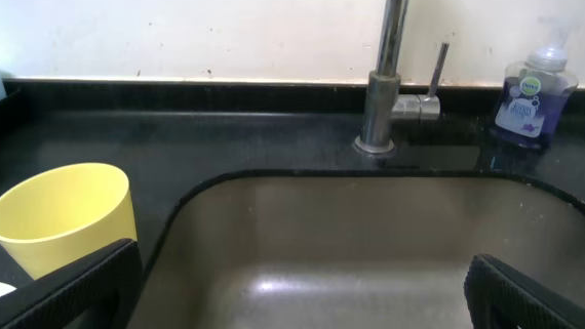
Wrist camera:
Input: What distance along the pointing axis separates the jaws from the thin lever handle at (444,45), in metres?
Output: about 0.322 m
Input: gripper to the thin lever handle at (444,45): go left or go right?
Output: right
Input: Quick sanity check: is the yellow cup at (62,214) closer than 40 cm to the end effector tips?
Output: yes
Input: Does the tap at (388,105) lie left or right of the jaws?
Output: right
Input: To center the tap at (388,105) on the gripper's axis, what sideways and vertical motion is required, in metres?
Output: 0.095 m right / 0.071 m down
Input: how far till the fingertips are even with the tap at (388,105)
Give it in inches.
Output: about 12.0 in
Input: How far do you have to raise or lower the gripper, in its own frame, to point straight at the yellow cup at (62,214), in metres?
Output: 0.081 m down
